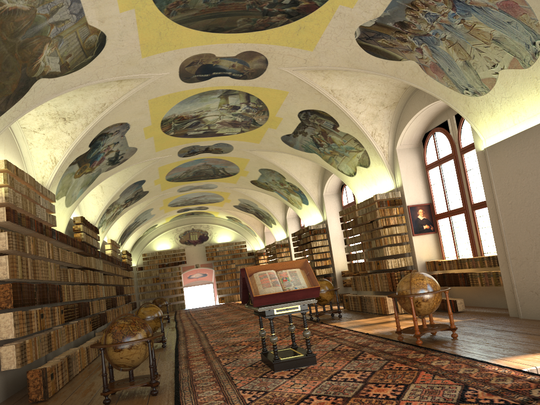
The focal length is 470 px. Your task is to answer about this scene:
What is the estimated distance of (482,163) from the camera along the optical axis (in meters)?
11.4

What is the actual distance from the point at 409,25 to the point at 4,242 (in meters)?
9.41

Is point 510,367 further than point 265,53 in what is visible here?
No

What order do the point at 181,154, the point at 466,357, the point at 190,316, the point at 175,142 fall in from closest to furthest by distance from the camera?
the point at 466,357 < the point at 175,142 < the point at 181,154 < the point at 190,316

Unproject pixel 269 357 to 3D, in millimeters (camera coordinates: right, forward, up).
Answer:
(-5, 8964, -2798)

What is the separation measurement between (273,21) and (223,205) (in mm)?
23934

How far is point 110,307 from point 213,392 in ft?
50.8

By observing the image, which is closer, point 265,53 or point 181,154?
point 265,53

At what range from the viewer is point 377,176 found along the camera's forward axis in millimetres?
16448

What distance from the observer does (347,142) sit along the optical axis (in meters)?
16.3

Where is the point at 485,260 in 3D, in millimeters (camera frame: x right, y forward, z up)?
(5546, 12037, -1246)

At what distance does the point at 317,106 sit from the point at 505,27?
22.2 ft

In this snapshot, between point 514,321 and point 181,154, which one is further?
point 181,154

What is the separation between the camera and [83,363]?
1231cm

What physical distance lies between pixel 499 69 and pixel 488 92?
0.70 m

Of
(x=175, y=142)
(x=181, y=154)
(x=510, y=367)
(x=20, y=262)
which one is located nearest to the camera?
(x=510, y=367)

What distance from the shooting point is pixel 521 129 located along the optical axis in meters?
9.90

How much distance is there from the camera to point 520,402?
5.08 m

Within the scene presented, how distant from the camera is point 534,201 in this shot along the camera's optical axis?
32.0 ft

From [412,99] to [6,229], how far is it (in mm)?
11563

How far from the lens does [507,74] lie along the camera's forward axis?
9545 mm

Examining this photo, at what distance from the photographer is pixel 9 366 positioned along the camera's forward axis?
881cm

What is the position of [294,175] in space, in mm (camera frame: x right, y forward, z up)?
(1172, 22356, 1720)
